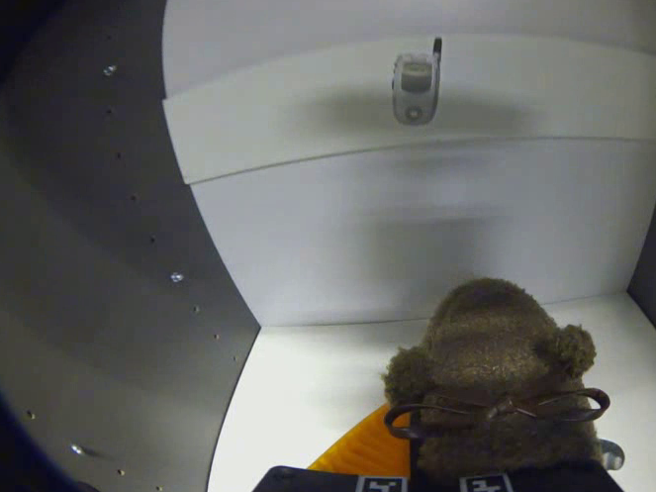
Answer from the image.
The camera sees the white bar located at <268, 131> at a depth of eighteen centimetres.
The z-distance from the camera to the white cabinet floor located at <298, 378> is twenty-two centimetres.
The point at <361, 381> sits twenty-one centimetres from the camera.
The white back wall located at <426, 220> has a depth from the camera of nineteen centimetres.
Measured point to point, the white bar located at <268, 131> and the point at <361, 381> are nineteen centimetres apart.
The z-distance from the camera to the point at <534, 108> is thirteen centimetres.
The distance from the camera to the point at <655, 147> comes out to twelve centimetres.
